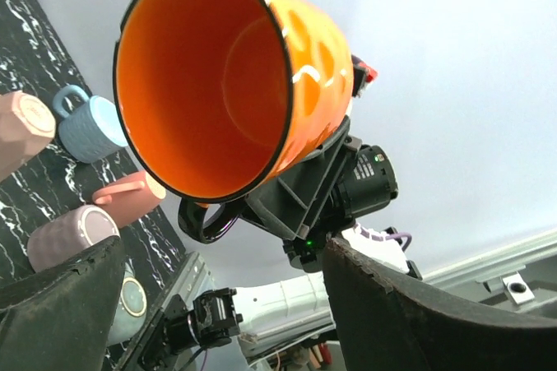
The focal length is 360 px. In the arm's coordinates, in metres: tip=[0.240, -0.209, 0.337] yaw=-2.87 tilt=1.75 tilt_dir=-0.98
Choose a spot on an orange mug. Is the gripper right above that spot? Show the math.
Orange mug: at (233, 78)
Going straight down, the gripper lands: left of the image
Gap right in the image ≈ -0.043 m, ignoring height (the point only appears right of the landing spot because of the viewpoint)
Gap up in the image ≈ 0.076 m
Image right, in the arm's axes = (cos(yaw), sin(yaw)) = (cos(-2.87), sin(-2.87)) = (-0.963, -0.268)
Image up, in the arm's axes = (-sin(yaw), cos(yaw)) = (0.268, -0.963)
Move = gap right × image right + gap up × image up = -0.043 × (-0.963, -0.268) + 0.076 × (0.268, -0.963) = (0.062, -0.062) m
New position = tip + move = (0.240, -0.209) + (0.062, -0.062) = (0.302, -0.271) m
Length of the move = √(0.062² + (-0.062)²) = 0.088 m
Lined up (within 0.02 m)? 0.088 ≥ 0.02, so no
